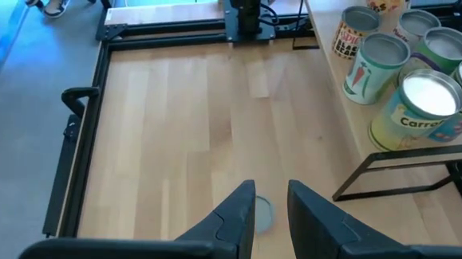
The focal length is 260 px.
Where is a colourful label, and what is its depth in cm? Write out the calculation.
Position in the image: (399, 126)
Edges: (381, 110), (416, 138)
Size in the image = √((416 - 381)² + (138 - 110)²) = 45 px
Actual size ≈ 5.4 cm
Distance = focal length · actual size / size in the image = 260 · 5.4 / 45 = 31.2 cm
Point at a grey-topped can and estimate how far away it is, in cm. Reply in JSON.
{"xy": [445, 48], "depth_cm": 35.2}
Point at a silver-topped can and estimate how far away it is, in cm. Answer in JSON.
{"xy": [416, 21], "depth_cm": 41.6}
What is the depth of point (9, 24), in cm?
196.7
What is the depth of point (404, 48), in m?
0.348
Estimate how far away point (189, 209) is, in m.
0.477
